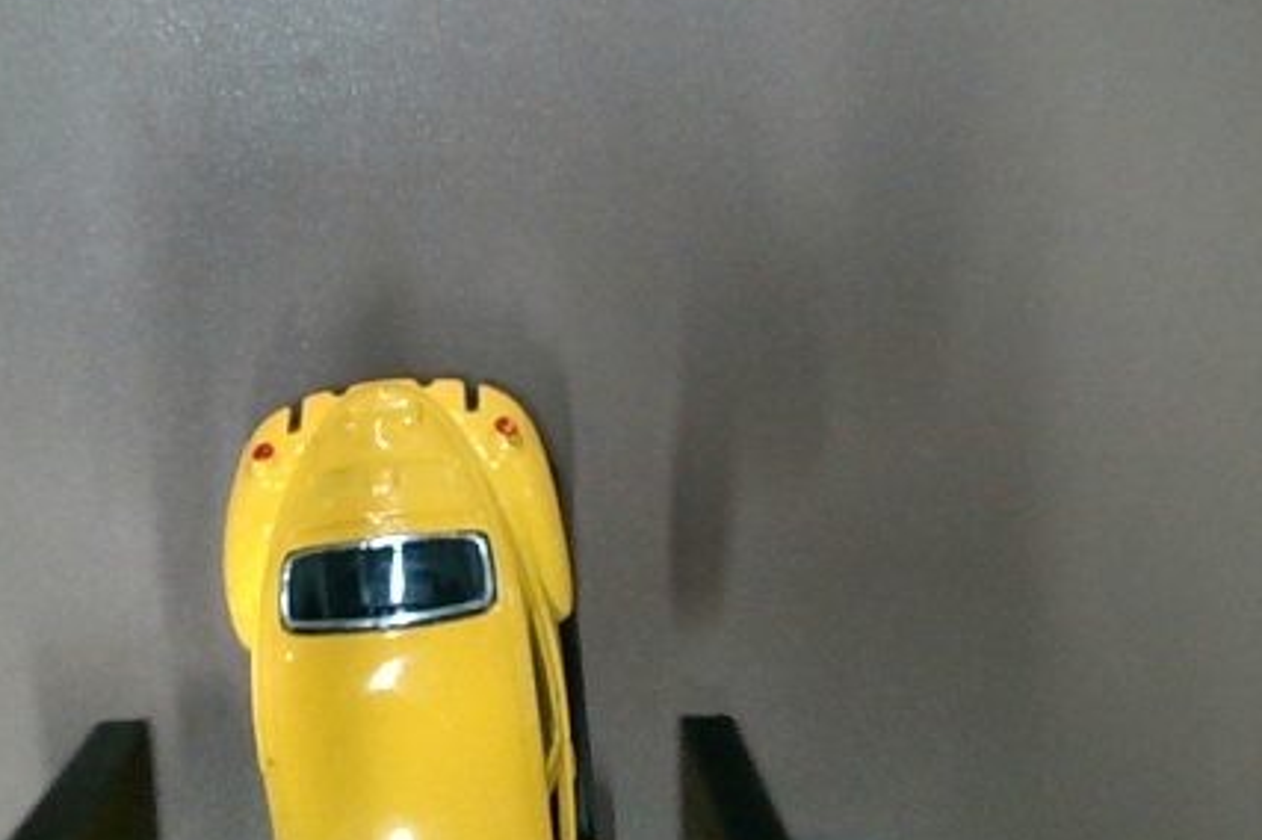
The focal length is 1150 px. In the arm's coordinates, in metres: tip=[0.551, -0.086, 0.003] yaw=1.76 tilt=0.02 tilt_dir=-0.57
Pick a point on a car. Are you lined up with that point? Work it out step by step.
Car: at (418, 732)
Where the gripper would land: (419, 752)
Gap right in the picture ~ 0.001 m
Gap up in the picture ~ 0.012 m
Picture right, in the arm's axes = (cos(yaw), sin(yaw)) = (cos(1.76), sin(1.76)) = (-0.188, 0.982)
Picture up, in the arm's axes = (-sin(yaw), cos(yaw)) = (-0.982, -0.188)
Move = gap right * picture right + gap up * picture up = 0.001 * (-0.188, 0.982) + 0.012 * (-0.982, -0.188) = (-0.012, -0.001) m
Goal = tip + move = (0.551, -0.086) + (-0.012, -0.001) = (0.539, -0.087) m
Length of the move = sqrt((-0.012)**2 + (-0.001)**2) = 0.012 m
Lined up (within 0.02 m)? 0.012 < 0.02, so yes
